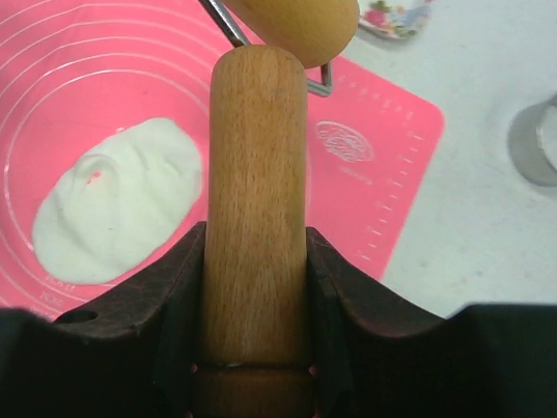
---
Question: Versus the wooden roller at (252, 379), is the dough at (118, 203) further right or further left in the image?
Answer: Left.

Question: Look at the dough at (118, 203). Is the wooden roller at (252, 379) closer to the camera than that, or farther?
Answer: Closer.

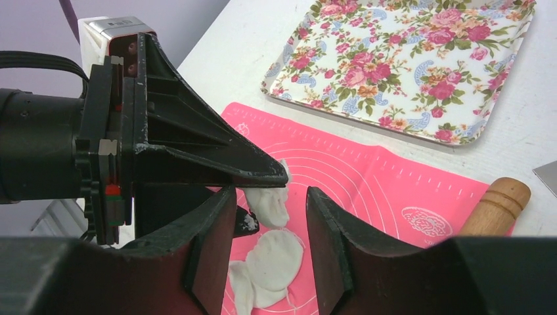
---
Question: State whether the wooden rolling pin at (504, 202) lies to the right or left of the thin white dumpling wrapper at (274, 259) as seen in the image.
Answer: Right.

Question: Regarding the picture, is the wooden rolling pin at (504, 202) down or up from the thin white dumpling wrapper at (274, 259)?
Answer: Up.

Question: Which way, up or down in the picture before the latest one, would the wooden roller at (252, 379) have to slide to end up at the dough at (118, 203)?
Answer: Up.

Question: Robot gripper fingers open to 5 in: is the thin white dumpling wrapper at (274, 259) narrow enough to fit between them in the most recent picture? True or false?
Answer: True.

